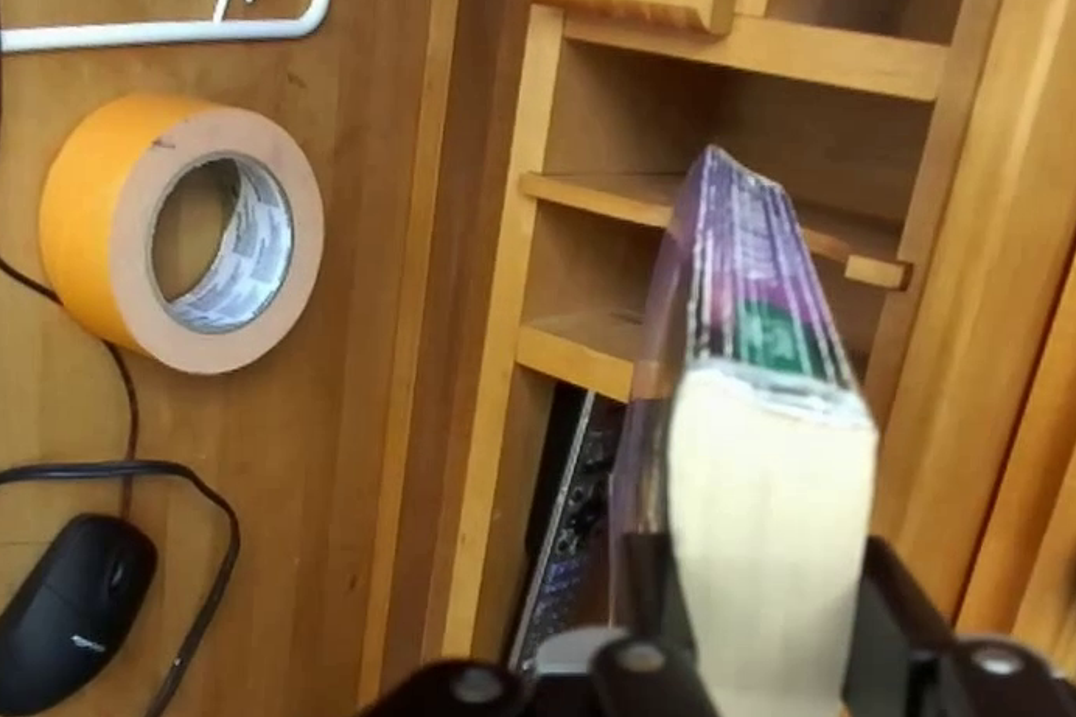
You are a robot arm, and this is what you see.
Comparing closeness to the camera, which of these claims is a mistake: the book near x=747, y=442 is nearer or the tape roll near x=145, y=139 is nearer?
(A) the tape roll is nearer (B) the book is nearer
-> A
When painting this scene from back to front, would the tape roll near x=145, y=139 be painted before the book near x=747, y=442?
(A) no (B) yes
-> B
If this photo were printed on thin paper and viewed from the front, which side would the book near x=747, y=442 be on, right or left?
(A) left (B) right
-> B
If a robot mixed up left and right and fetched what it thought was the right one of the mouse near x=56, y=636 and the book near x=747, y=442 in this image, which would it bring, the book near x=747, y=442 or the mouse near x=56, y=636?
(A) the mouse (B) the book
-> A
Taking max over x of the image's centre point and the tape roll near x=145, y=139, which would be picked, the centre or the object?
(A) the object (B) the centre
-> B
Sweeping sideways from the photo's centre, which direction gets you to the edge without ever passing the tape roll near x=145, y=139, right or left?
(A) right (B) left
-> A
